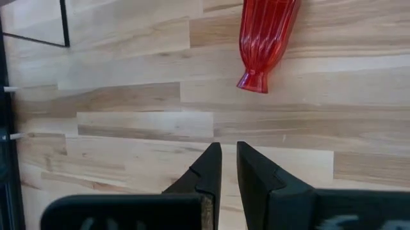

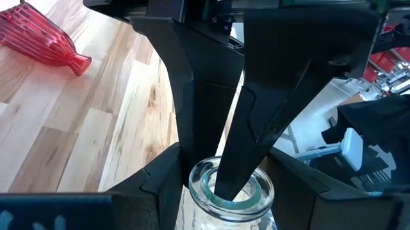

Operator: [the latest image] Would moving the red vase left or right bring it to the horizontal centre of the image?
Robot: right
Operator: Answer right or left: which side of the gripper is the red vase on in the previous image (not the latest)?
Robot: right
